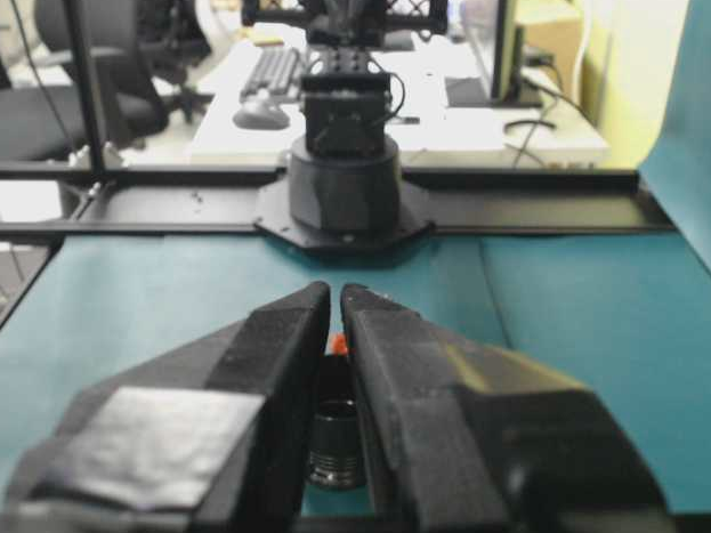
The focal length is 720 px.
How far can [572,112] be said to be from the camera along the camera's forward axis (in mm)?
1359

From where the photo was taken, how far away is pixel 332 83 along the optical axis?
67.3cm

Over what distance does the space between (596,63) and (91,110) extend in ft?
5.617

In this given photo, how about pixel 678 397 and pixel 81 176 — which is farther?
pixel 81 176

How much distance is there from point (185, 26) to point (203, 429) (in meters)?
2.945

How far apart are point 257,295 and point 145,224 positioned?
0.709ft

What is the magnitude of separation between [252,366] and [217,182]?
3.022ft

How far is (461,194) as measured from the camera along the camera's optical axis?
3.099 ft

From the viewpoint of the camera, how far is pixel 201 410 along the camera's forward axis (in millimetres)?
64

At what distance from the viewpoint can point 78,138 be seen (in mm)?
1837

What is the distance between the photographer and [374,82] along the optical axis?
672 millimetres

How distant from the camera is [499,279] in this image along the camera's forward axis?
29.48 inches

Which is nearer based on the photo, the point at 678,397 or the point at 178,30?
the point at 678,397

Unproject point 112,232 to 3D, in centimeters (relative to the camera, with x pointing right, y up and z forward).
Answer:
(-28.2, 4.0, 83.4)

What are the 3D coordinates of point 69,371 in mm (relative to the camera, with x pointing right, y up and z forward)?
(-242, -89, 602)

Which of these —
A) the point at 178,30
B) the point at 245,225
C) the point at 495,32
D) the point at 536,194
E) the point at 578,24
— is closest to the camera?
the point at 245,225

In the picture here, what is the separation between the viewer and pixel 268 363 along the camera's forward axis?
0.078m

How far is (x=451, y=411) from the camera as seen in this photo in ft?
0.215

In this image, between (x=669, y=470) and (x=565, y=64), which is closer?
(x=669, y=470)

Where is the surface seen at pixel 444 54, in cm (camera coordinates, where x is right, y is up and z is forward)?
(21.7, 51.8, 175.5)

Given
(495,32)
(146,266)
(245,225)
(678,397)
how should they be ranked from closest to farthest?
1. (678,397)
2. (146,266)
3. (245,225)
4. (495,32)

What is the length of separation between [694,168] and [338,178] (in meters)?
0.414

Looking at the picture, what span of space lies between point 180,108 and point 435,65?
4.514ft
